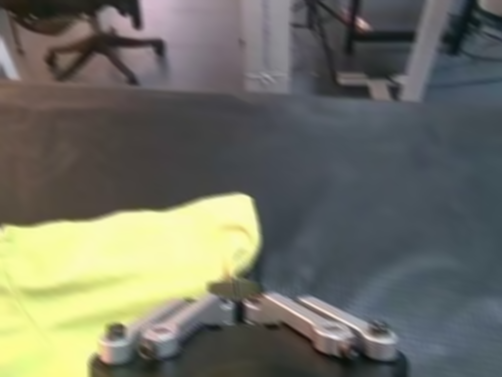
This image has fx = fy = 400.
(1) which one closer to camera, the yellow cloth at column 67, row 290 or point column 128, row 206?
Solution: The yellow cloth at column 67, row 290.
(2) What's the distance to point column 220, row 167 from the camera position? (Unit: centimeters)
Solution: ~30.5 centimetres.
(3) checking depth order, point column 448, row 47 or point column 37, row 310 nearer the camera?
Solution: Point column 37, row 310.
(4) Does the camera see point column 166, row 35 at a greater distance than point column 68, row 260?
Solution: Yes.
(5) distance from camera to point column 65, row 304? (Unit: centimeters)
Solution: ~23.4 centimetres.
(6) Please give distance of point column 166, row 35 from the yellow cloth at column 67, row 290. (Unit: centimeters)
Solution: ~227.2 centimetres.
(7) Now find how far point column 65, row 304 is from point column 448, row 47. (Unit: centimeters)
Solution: ~219.0 centimetres.
